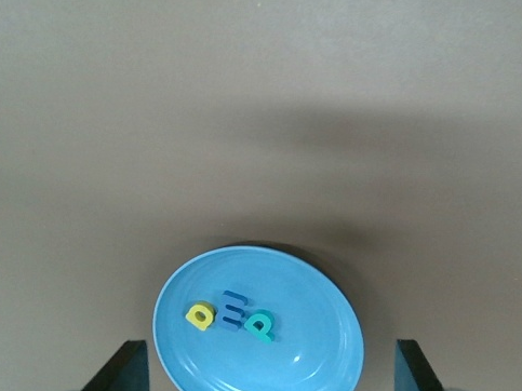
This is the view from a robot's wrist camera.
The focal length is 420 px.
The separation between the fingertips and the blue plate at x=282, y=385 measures 0.279 m.
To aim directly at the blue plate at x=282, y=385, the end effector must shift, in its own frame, down.
